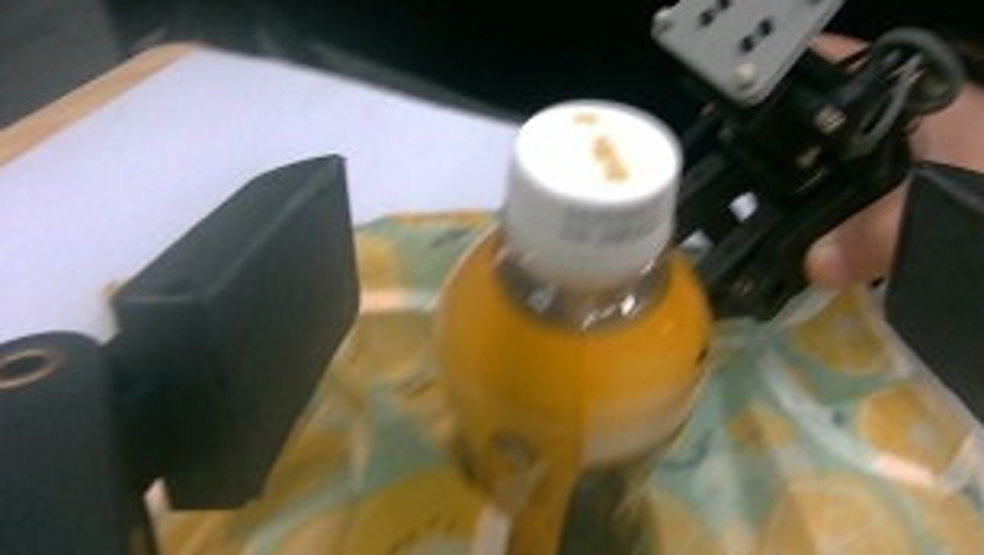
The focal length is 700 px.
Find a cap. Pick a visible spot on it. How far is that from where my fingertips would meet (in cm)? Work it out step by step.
Where the fingertips would meet: pixel (607, 188), depth ≈ 10.8 cm
Cap: pixel (594, 178), depth ≈ 11.7 cm
Forward = object depth - fingertip depth = 11.7 - 10.8 = 0.9 cm
Right of the fingertips ≈ -0.2 cm
Down from the fingertips ≈ -0.2 cm
Distance = sqrt(forward^2 + right^2 + down^2) = sqrt(0.9^2 + (-0.2)^2 + (-0.2)^2) = 0.9 cm
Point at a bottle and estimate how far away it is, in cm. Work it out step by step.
Position in the image: (575, 319)
Opposite edges: (440, 351), (703, 351)
Apparent size = 703 - 440 = 263 px
True size ≈ 5.2 cm
Depth = focal length * true size / apparent size = 700 * 5.2 / 263 = 13.8 cm
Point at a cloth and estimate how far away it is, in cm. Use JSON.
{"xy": [815, 492], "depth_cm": 21.1}
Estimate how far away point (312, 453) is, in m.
0.17
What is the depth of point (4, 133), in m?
0.39
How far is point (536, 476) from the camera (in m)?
0.14
